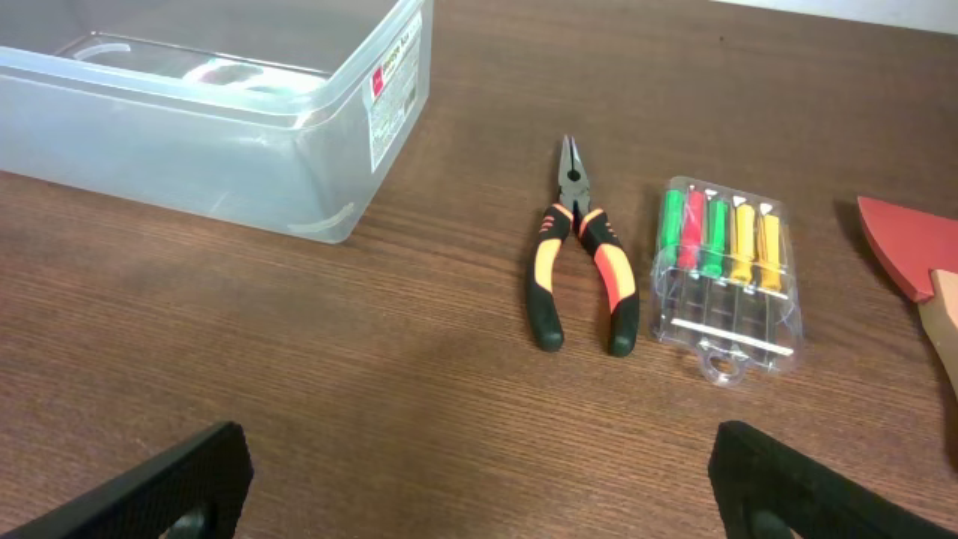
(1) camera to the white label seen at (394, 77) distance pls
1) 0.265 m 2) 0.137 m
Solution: 1)
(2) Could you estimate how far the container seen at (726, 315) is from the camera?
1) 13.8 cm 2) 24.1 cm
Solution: 2)
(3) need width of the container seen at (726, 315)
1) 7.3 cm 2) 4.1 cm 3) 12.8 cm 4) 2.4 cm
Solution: 1)
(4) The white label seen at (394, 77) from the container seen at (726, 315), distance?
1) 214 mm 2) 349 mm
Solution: 1)
